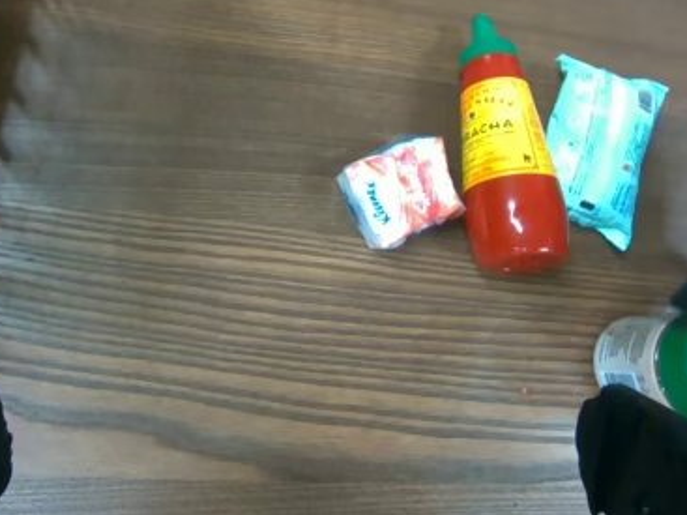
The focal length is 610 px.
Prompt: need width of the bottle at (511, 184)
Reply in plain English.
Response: The breadth of the bottle at (511, 184) is about 50 mm.

